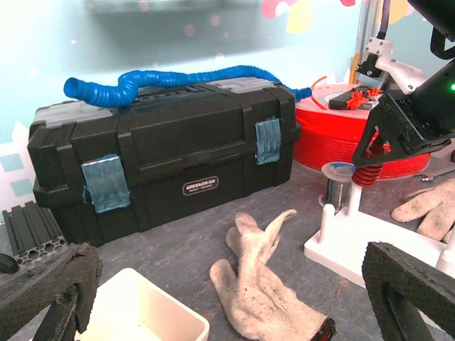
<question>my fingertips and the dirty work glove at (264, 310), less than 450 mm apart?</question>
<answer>yep</answer>
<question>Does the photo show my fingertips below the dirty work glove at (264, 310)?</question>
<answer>nope</answer>
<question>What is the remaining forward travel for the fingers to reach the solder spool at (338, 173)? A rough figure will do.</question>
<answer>13 in</answer>
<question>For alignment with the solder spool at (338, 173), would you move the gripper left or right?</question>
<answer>right</answer>
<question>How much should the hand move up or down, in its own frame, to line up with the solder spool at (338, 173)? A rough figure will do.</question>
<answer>down 5 in</answer>
